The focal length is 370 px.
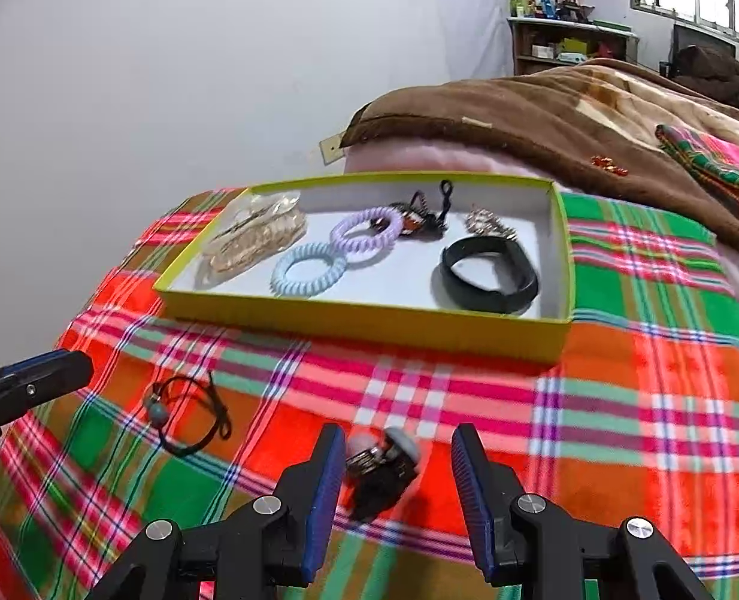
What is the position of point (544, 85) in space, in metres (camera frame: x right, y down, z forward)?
(0.319, -0.420, 0.560)

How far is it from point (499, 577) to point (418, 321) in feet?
0.426

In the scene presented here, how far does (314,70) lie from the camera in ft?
3.361

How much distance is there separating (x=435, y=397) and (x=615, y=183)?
0.352m

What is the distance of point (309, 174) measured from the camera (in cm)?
118.4

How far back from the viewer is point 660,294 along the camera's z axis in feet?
0.612

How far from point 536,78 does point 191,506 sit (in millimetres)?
800

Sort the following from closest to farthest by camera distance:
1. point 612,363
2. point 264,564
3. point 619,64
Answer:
1. point 264,564
2. point 612,363
3. point 619,64

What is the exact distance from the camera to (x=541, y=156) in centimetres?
37.8

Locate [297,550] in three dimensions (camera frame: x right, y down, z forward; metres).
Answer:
(-0.016, 0.052, 0.064)

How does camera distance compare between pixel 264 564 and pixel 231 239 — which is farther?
pixel 231 239

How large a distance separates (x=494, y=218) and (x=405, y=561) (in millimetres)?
234

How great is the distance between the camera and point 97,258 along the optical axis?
0.767 meters

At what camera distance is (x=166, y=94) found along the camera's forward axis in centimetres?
74.3

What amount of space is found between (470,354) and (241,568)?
0.504ft

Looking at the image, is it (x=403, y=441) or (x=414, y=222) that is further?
(x=414, y=222)

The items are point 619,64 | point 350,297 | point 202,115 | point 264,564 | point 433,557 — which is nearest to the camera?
point 264,564

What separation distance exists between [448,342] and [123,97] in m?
0.970

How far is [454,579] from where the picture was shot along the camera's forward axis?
10.9 cm

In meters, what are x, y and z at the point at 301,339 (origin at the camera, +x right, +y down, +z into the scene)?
(-0.041, 0.023, 0.219)

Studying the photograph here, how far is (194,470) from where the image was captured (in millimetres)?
166

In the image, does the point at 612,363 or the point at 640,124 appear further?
the point at 640,124

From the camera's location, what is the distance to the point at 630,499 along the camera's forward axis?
10.9 cm
